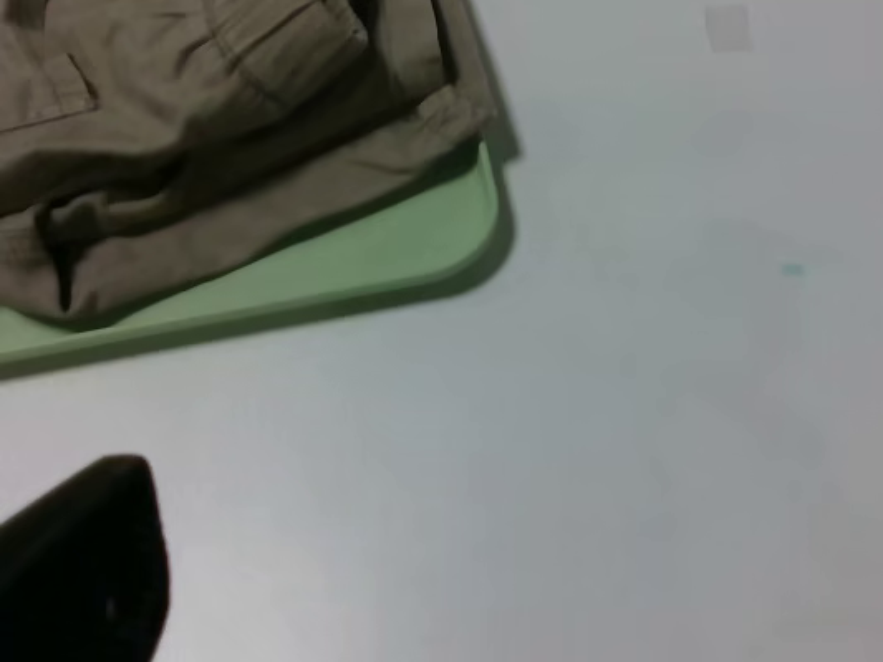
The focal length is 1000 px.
How far in front of the tool tip does the jeans near column 201, row 85 sit along the gripper's axis, ignoring sideways offset in millimeters? Number only.
294

Would you need to slide right to line up with the tray near column 383, row 257? (Y/N)
N.

Determine the left-right offset of the jeans near column 201, row 85 from the fingertips. Answer in millimeters. Number only. Positive means right.
-134

How much does the wrist need to advance for the fingertips to be even with the tray near column 383, row 257 in millimeters? Number only.
278

